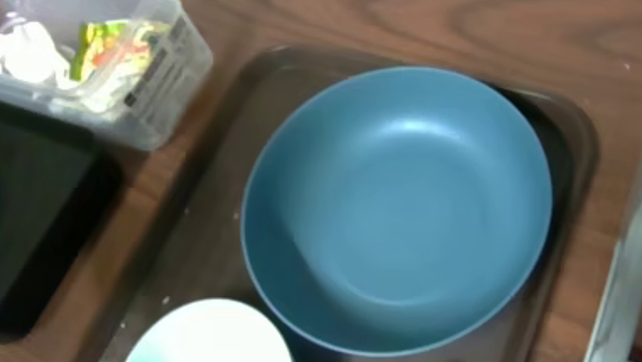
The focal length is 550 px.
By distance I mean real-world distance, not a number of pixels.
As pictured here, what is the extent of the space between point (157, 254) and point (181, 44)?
0.573 feet

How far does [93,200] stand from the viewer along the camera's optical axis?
1.557 feet

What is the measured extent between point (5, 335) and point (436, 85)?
373mm

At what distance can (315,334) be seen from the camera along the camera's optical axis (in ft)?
1.081

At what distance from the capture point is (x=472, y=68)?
43.4 centimetres

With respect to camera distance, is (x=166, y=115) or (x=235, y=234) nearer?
(x=235, y=234)

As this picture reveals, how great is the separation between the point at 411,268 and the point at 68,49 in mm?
395

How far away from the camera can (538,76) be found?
0.409 m

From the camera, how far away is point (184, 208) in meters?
0.460

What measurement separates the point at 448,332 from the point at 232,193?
0.215 meters

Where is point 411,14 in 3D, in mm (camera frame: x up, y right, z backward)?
(144, 80, -481)

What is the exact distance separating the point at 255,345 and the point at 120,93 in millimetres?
220

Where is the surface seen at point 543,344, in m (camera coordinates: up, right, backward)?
(-0.101, 0.138, -0.319)

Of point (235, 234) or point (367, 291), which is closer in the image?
point (367, 291)

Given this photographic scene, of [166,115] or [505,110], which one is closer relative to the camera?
[505,110]

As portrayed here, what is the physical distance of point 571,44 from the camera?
0.413m

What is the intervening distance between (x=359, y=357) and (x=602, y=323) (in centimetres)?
15.6

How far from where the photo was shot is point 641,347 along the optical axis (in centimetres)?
29.3

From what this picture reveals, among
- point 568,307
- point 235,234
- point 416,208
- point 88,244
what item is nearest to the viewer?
point 568,307

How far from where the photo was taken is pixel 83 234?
0.475 metres

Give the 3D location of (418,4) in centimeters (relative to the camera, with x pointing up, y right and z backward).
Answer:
(15.4, 8.7, -48.4)

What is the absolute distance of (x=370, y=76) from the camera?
1.315ft

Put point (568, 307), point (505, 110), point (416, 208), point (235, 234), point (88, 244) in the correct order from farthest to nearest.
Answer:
1. point (88, 244)
2. point (235, 234)
3. point (416, 208)
4. point (505, 110)
5. point (568, 307)
